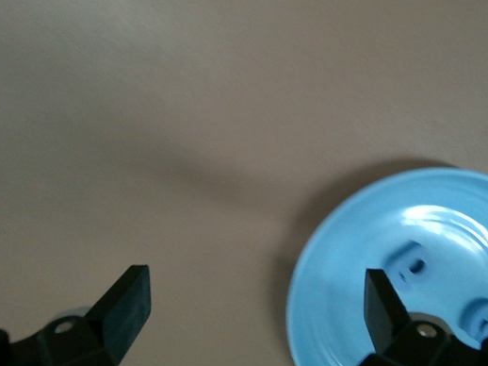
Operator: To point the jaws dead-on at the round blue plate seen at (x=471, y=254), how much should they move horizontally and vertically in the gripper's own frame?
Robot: In the gripper's frame, pointing the fingers straight at the round blue plate seen at (x=471, y=254) calls for a shift of 14.5cm right and 2.1cm down.
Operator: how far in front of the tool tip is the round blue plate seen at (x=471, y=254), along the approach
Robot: Along the gripper's pointing direction, the round blue plate lies ahead of the fingertips by 9.0cm.
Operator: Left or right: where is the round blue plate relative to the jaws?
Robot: To line up with the round blue plate, the gripper must shift right.
